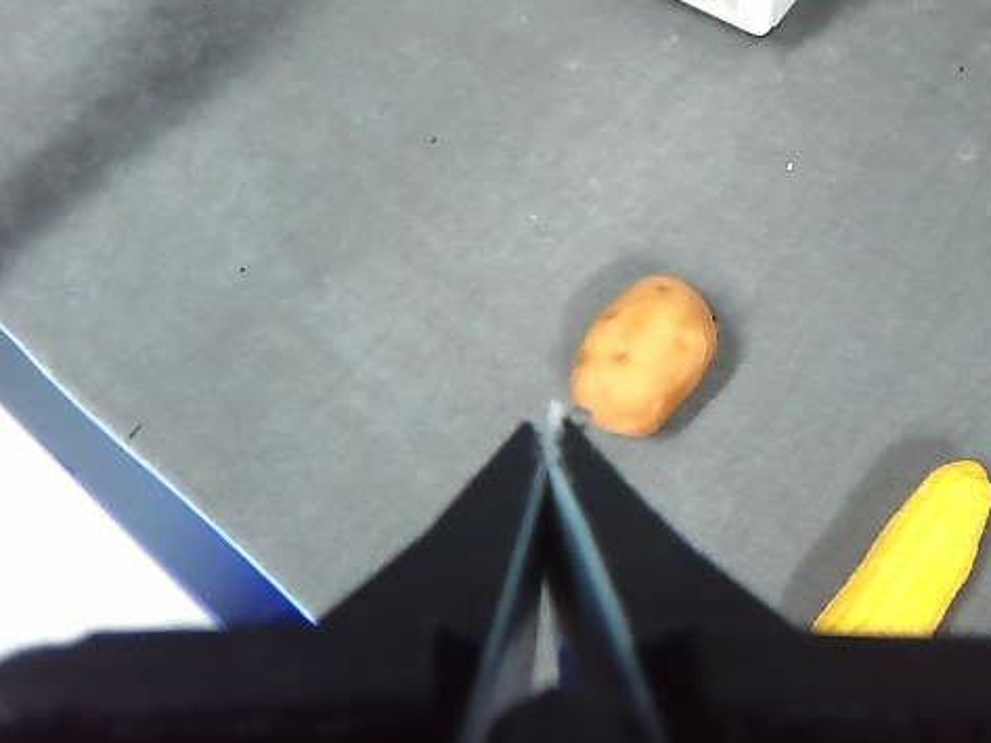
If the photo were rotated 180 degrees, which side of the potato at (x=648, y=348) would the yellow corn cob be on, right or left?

Left.

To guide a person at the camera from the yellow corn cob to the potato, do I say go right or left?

Left.

